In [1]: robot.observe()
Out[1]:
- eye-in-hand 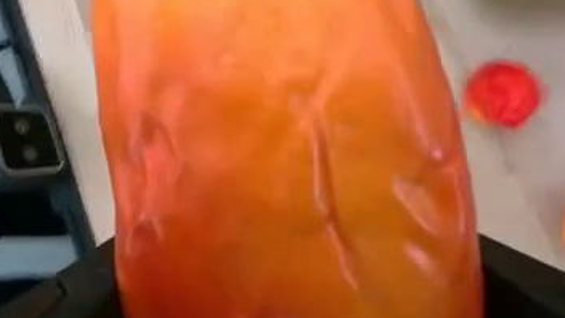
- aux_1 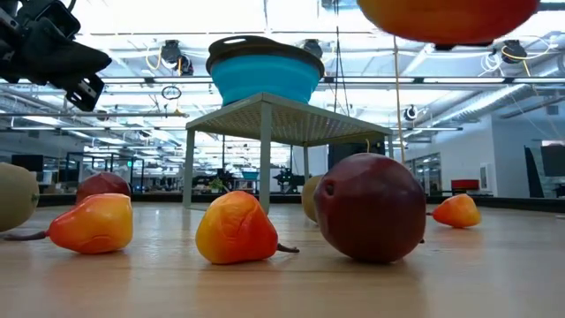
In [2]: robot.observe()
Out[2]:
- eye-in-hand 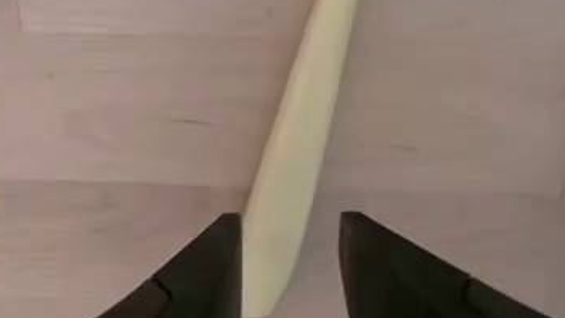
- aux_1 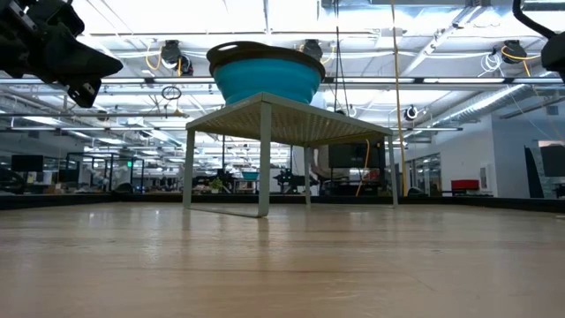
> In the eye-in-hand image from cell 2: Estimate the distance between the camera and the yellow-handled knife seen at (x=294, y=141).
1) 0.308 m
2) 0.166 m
2)
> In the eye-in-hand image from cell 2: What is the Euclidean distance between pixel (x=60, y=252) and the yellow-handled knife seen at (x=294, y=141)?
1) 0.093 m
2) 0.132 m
1)
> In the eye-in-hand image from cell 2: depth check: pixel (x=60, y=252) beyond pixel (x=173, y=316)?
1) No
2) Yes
2)
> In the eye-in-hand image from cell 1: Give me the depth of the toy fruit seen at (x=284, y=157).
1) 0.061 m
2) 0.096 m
1)
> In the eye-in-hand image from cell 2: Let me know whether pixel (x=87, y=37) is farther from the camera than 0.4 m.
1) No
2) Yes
1)
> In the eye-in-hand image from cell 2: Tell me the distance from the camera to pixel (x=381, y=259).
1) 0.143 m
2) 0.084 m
2)
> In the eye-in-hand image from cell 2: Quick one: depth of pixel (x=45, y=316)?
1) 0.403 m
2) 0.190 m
2)
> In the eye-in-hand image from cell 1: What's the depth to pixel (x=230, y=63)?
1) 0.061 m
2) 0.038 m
1)
